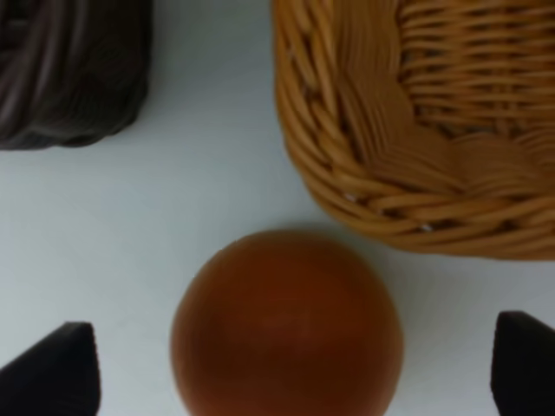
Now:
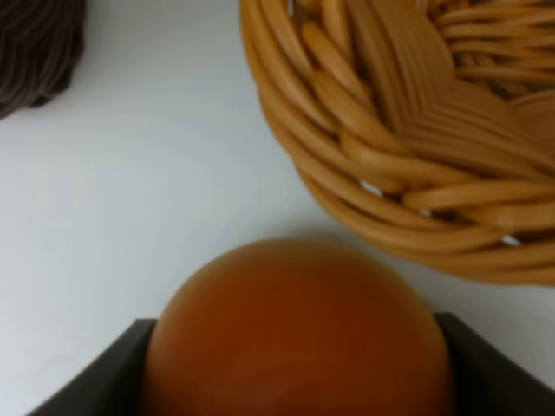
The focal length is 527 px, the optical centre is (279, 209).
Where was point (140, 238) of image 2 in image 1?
[187, 235]
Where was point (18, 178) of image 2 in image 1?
[96, 188]
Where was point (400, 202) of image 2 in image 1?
[366, 205]
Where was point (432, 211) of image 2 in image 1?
[383, 210]
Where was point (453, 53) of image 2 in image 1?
[415, 105]
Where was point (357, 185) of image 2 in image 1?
[341, 195]
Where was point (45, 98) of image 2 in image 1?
[119, 129]
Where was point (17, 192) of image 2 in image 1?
[95, 199]
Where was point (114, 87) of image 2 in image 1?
[170, 121]
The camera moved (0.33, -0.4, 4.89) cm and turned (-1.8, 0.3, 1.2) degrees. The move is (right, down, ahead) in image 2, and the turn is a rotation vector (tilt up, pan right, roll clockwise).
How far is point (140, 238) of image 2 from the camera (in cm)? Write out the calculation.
In image 1: (187, 235)
Lens distortion: small
Corrected for the turn = (187, 235) rotated by (1.8, -0.3, -1.2) degrees = (185, 220)
Parallax in x = 185 - 140 = 45 px
Pixels from centre = 185 - 279 = -94 px
Depth = (focal length · move right - pixels from centre · move ahead) / parallax = (527 · 0.33 - (-94) · 4.89) / 45 = (173.91 - (-459.66)) / 45 = 633.57 / 45 = 14.1 cm
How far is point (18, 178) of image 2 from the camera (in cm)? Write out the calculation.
In image 1: (96, 188)
Lens distortion: small
Corrected for the turn = (96, 188) rotated by (1.8, -0.3, -1.2) degrees = (92, 175)
Parallax in x = 92 - 18 = 74 px
Pixels from centre = 92 - 279 = -187 px
Depth = (focal length · move right - pixels from centre · move ahead) / parallax = (527 · 0.33 - (-187) · 4.89) / 74 = (173.91 - (-914.43)) / 74 = 1088.34 / 74 = 14.7 cm
